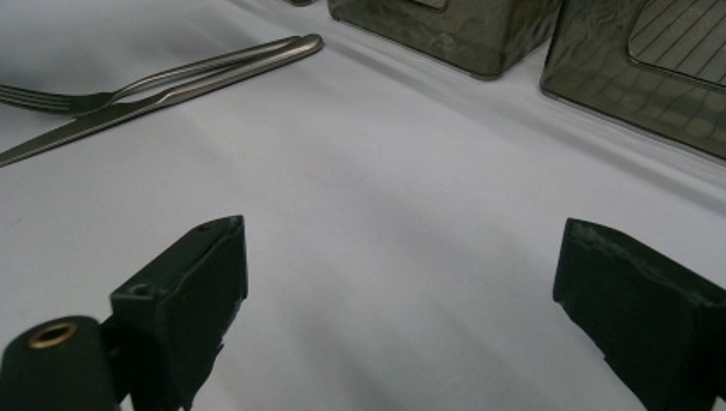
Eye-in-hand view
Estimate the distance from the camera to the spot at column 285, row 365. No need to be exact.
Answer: Around 125 mm.
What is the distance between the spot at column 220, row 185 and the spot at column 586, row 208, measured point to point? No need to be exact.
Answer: Around 166 mm.
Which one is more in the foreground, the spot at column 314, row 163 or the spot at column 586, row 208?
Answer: The spot at column 586, row 208.
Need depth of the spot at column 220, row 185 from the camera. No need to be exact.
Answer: Around 183 mm.
